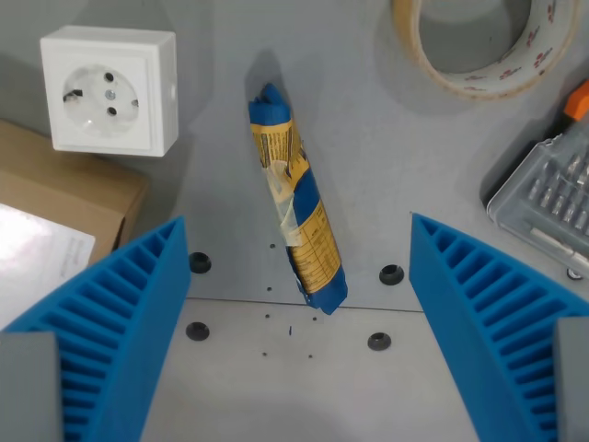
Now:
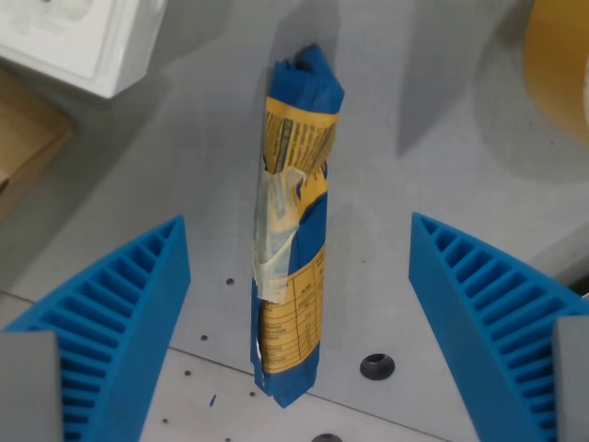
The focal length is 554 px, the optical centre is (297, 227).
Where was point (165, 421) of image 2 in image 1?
[264, 354]
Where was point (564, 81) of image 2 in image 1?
[414, 56]
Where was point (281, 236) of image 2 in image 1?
[284, 203]
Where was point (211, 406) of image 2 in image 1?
[290, 335]
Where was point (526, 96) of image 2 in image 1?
[413, 66]
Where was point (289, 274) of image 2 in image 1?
[299, 225]
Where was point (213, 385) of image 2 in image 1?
[287, 319]
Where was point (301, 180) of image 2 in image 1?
[285, 165]
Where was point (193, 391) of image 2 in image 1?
[275, 328]
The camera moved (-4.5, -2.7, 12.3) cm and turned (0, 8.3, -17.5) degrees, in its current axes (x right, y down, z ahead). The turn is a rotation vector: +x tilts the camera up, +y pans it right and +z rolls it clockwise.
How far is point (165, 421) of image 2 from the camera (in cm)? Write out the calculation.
In image 1: (264, 354)
Lens distortion: small
Corrected for the turn = (264, 354) rotated by (0, -8.3, 17.5) degrees = (145, 329)
Parallax in y = 329 − 421 = -92 px
Pixels from centre = 329 − 227 = 102 px
Depth = (focal length × move down − pixels from centre × move ahead) / parallax = (554 × (-2.7) − 102 × 12.3) / (-92) = (-1495.8 − 1254.6) / (-92) = -2750.4 / (-92) = 29.9 cm
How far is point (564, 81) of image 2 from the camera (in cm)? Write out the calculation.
In image 1: (414, 56)
Lens distortion: small
Corrected for the turn = (414, 56) rotated by (0, -8.3, 17.5) degrees = (378, 90)
Parallax in x = 378 − 564 = -186 px
Pixels from centre = 378 − 297 = 81 px
Depth = (focal length × move right − pixels from centre × move ahead) / parallax = (554 × (-4.5) − 81 × 12.3) / (-186) = (-2493 − 996.3) / (-186) = -3489.3 / (-186) = 18.8 cm
